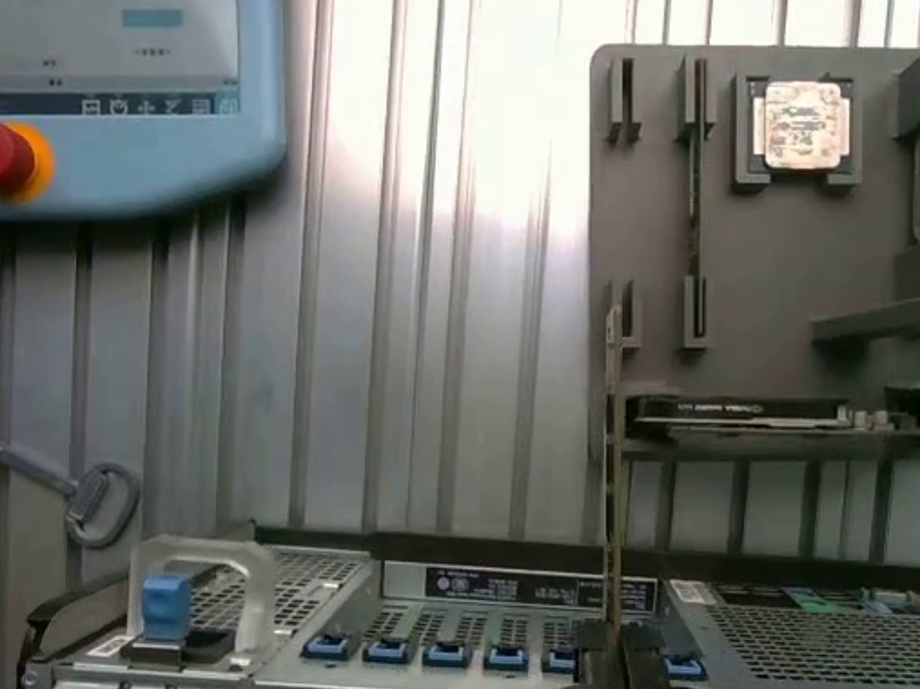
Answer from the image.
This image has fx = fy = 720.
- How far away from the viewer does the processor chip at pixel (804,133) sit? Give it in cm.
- It's roughly 35.9 cm from the lens.
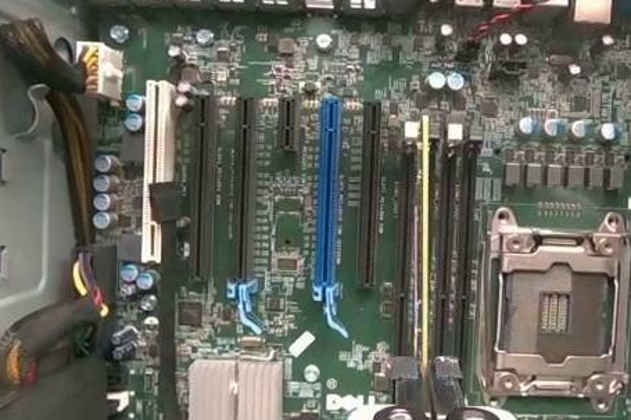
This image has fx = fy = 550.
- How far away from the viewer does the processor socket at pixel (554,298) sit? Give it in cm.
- It's roughly 27.6 cm from the lens.
